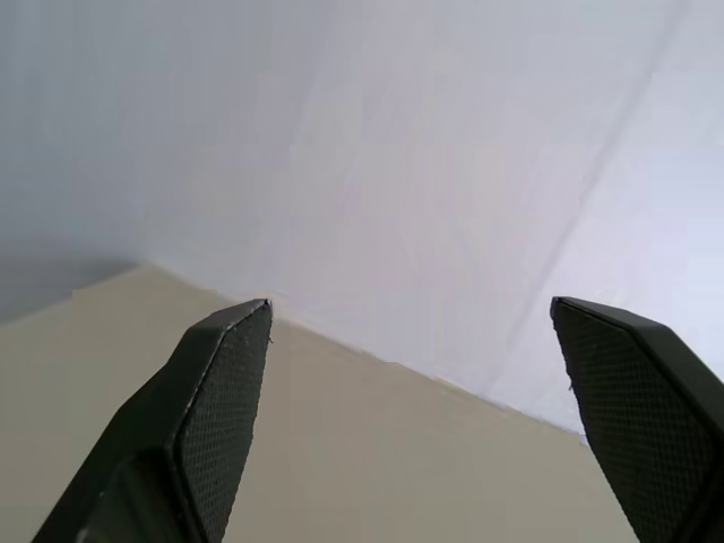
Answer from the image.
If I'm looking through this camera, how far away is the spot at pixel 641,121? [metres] Estimated at 0.549 m.
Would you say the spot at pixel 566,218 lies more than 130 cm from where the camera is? nope
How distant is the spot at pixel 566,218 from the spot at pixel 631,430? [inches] Close to 22.8 in.
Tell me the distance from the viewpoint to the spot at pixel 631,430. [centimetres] About 7.4 cm.
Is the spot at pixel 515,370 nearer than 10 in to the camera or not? nope
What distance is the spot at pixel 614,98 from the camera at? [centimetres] About 54.0 cm.
